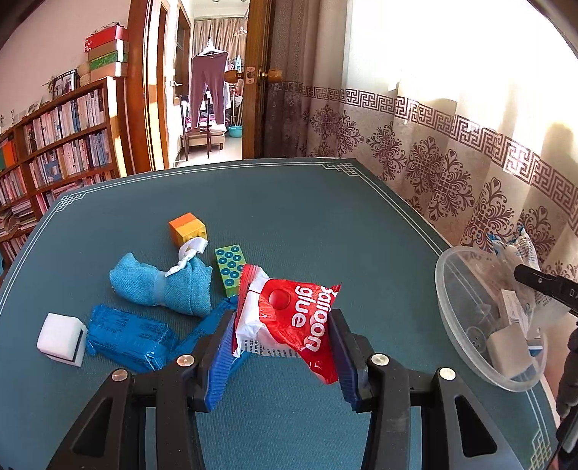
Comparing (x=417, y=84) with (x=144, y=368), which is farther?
(x=417, y=84)

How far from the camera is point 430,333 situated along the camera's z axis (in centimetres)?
20.4

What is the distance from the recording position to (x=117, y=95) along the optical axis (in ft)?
2.89

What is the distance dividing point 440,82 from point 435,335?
489 mm

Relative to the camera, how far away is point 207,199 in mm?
369

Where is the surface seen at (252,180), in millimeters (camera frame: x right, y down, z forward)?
(-67, -102, 431)

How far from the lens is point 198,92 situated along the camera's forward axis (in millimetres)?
2133

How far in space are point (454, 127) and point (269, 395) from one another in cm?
48.2

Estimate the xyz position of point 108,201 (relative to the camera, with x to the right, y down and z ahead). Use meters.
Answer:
(-0.345, -0.073, 0.351)

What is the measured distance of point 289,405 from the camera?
0.15 m

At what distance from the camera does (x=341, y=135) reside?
2.153ft

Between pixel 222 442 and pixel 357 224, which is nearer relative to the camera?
pixel 222 442

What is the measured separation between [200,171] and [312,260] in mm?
319

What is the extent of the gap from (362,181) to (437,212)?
173 millimetres

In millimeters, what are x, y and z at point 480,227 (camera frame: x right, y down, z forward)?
(304, -20, 281)

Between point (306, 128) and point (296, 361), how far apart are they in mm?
943

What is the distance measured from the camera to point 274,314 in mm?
107

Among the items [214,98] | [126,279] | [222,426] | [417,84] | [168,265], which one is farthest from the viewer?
[214,98]

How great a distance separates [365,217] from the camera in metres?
0.37

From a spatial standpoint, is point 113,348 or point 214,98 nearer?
point 113,348

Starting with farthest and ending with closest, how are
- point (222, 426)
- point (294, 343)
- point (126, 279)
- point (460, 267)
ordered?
point (460, 267)
point (126, 279)
point (222, 426)
point (294, 343)

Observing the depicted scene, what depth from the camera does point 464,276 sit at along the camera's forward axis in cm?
27.5

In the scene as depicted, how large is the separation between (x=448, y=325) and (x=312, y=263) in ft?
0.55
